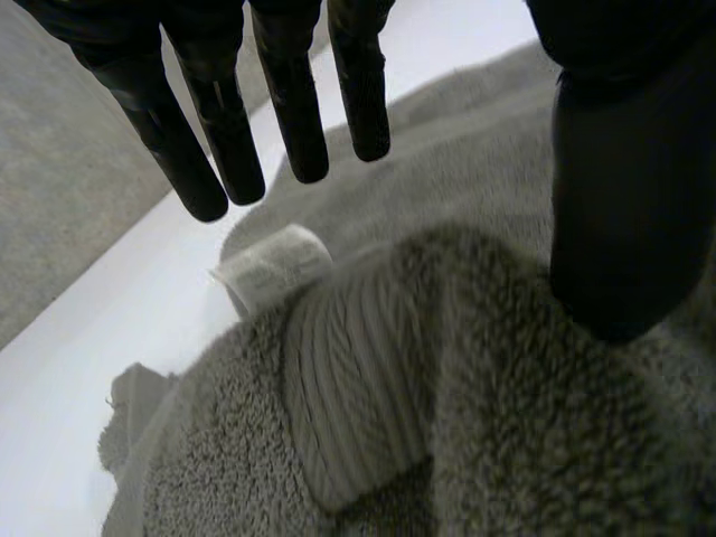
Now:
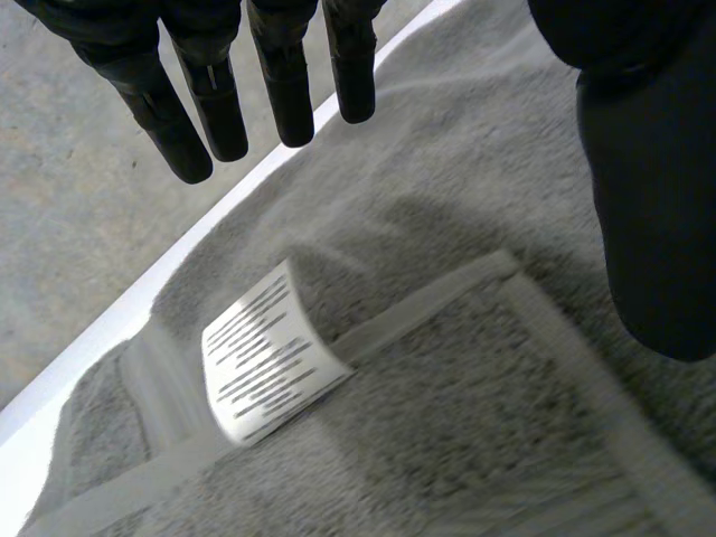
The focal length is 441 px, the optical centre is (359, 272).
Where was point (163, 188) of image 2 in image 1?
[27, 256]
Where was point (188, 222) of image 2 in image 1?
[58, 288]
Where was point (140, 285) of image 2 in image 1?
[3, 361]
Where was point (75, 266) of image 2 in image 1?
out of view
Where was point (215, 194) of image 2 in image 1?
[88, 257]
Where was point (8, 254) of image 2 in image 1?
out of view
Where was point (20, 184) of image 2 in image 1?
out of view
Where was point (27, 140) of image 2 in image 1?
out of view
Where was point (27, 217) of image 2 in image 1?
out of view
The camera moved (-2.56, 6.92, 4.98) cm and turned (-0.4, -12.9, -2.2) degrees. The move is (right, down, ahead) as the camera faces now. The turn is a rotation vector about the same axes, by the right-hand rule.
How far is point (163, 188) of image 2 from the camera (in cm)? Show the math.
Match in image 1: (27, 256)
Lens distortion: small
With the camera's turn undone = (27, 256) rotated by (0.4, 12.9, 2.2) degrees = (163, 246)
Disparity in y = 246 − 188 = 58 px
Pixels from centre = 246 − 272 = -26 px
Depth = (focal length × move down − pixels from centre × move ahead) ÷ disparity = (441 × 6.92 − (-26) × 4.98) ÷ 58 = (3051.72 − (-129.48)) ÷ 58 = 3181.2 ÷ 58 = 54.8 cm
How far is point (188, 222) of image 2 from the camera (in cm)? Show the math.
Match in image 1: (58, 288)
Lens distortion: small
With the camera's turn undone = (58, 288) rotated by (0.4, 12.9, 2.2) degrees = (186, 275)
Disparity in y = 275 − 222 = 53 px
Pixels from centre = 275 − 272 = 3 px
Depth = (focal length × move down − pixels from centre × move ahead) ÷ disparity = (441 × 6.92 − 3 × 4.98) ÷ 53 = (3051.72 − 14.94) ÷ 53 = 3036.78 ÷ 53 = 57.3 cm
